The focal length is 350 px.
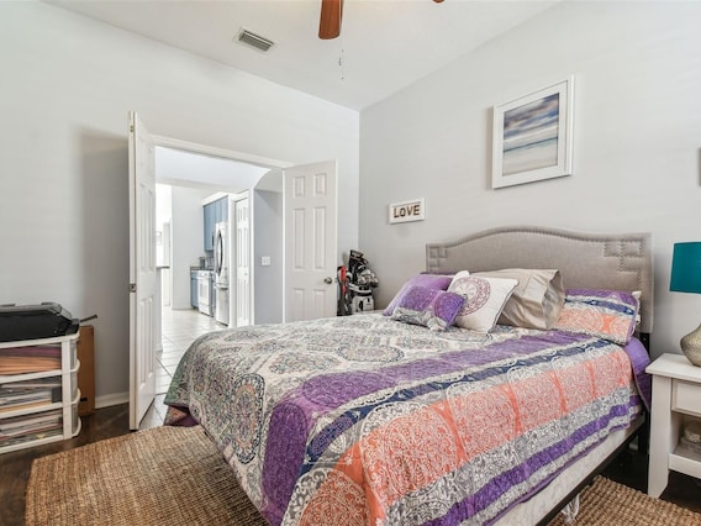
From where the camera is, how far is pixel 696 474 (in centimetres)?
164

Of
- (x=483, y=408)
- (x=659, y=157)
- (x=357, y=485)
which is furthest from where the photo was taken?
(x=659, y=157)

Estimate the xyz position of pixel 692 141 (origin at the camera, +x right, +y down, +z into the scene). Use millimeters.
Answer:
(1960, -697, 1998)

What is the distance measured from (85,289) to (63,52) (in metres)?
1.82

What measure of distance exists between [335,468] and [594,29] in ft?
10.3

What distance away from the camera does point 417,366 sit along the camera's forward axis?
1358mm

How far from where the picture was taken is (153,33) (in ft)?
9.69

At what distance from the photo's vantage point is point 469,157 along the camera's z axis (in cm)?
316

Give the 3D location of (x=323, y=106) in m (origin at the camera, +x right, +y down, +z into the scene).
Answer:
(-0.32, -1.87, 4.17)

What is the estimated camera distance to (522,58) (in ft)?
9.17

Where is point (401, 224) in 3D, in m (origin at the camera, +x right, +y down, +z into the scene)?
(0.57, -0.44, 3.89)

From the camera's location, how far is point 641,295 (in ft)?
6.80

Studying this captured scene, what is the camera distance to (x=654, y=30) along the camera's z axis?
84.5 inches

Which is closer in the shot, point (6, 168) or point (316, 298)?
point (6, 168)

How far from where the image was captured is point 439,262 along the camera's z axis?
3.32 meters

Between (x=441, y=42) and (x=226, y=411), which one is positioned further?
(x=441, y=42)

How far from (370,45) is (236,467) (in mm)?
3259

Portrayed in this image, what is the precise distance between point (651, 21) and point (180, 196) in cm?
817

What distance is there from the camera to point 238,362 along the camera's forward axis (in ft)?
4.83

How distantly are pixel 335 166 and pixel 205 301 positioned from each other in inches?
196

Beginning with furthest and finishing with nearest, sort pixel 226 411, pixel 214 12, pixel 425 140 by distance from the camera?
pixel 425 140
pixel 214 12
pixel 226 411

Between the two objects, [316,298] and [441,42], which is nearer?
[441,42]

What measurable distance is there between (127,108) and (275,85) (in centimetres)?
149
